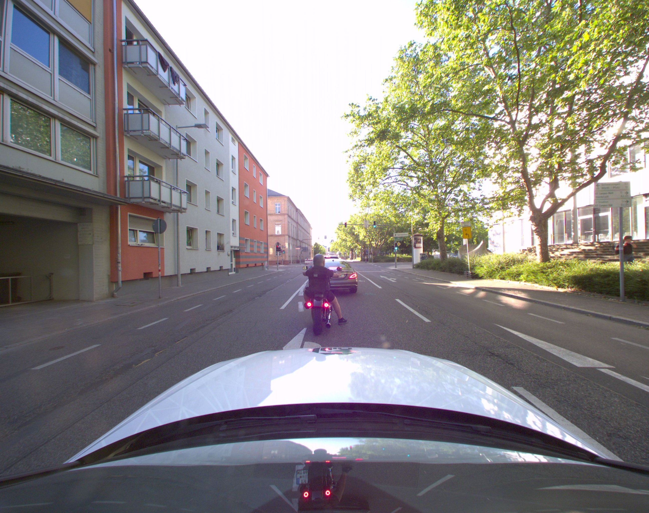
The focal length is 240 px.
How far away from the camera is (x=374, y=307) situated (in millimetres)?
7153

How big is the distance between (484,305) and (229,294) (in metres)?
9.69

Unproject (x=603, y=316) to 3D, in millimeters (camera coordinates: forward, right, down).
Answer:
(6035, 6830, 1510)

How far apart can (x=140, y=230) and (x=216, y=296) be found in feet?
16.1

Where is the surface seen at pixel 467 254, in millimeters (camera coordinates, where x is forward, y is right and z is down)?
(17558, 9975, -44)

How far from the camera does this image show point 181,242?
1370 cm

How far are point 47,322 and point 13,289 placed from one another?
184 inches

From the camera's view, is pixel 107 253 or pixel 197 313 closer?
pixel 197 313

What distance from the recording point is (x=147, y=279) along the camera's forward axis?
11497 millimetres

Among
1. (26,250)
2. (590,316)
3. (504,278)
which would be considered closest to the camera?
(590,316)

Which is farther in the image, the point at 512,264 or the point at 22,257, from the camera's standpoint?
the point at 512,264

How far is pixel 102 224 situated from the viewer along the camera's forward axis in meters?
9.19

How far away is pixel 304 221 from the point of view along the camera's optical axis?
75953 millimetres

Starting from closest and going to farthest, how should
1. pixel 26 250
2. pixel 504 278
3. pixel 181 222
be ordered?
pixel 26 250
pixel 504 278
pixel 181 222

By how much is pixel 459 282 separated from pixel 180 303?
13.1 meters

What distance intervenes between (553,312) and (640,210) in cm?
2086

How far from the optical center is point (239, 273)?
74.0ft

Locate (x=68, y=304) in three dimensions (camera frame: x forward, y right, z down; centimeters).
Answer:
(812, -873, 165)

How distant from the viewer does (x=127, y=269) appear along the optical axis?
33.1 feet

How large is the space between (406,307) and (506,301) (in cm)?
375

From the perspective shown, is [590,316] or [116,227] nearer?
[590,316]

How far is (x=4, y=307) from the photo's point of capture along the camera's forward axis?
774 centimetres

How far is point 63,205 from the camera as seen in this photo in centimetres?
833
